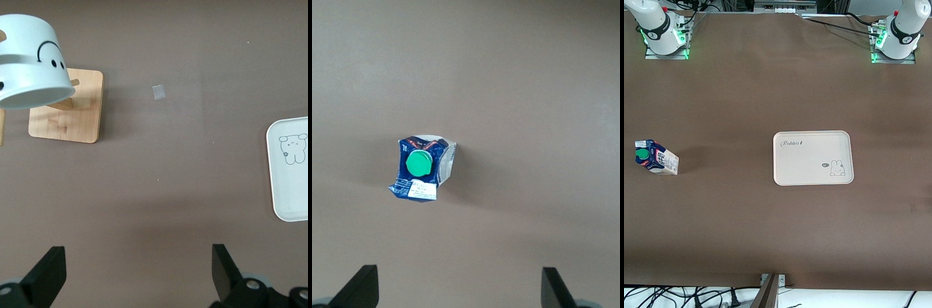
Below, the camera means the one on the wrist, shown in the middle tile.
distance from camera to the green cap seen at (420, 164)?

36.5 cm

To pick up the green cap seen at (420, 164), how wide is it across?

3.5 cm

